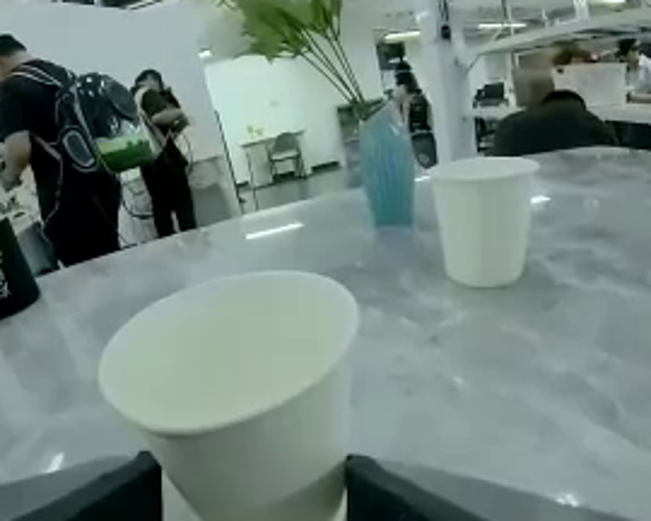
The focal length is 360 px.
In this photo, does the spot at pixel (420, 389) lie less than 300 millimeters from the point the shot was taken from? yes
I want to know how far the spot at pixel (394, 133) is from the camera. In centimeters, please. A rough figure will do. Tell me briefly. The spot at pixel (394, 133) lies at roughly 36 centimeters from the camera.
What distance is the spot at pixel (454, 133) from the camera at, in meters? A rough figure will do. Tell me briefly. Seen from the camera, the spot at pixel (454, 133) lies at a depth of 2.82 meters.
